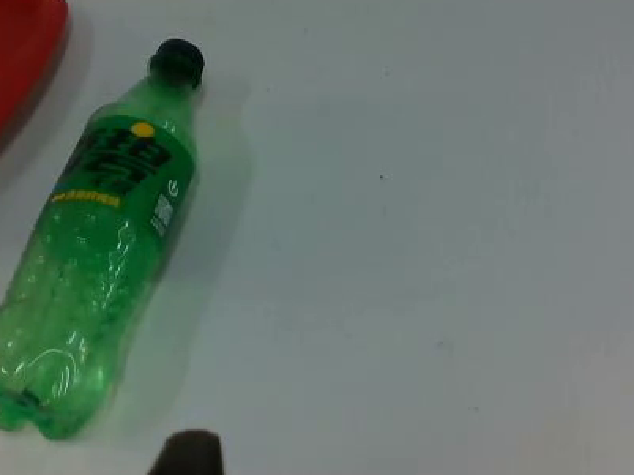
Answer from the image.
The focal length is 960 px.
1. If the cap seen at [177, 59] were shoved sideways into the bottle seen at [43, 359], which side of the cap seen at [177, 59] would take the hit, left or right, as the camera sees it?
Left
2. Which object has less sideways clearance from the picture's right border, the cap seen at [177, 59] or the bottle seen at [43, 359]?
The cap
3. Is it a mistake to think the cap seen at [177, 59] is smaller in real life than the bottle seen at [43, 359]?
No
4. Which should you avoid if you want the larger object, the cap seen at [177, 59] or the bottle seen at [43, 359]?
The cap
